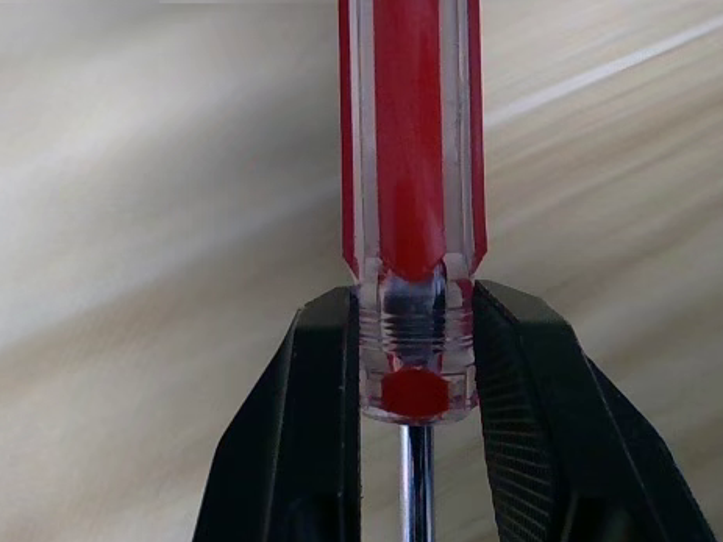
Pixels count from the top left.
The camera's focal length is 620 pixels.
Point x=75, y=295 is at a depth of 17 cm.
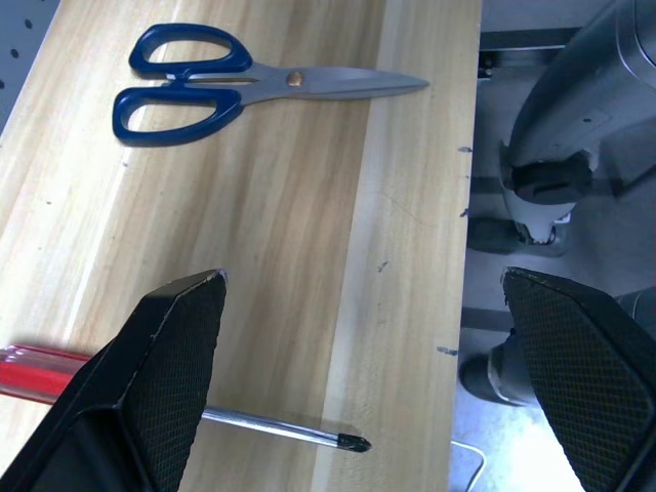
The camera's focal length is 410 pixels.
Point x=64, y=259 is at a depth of 23 cm.
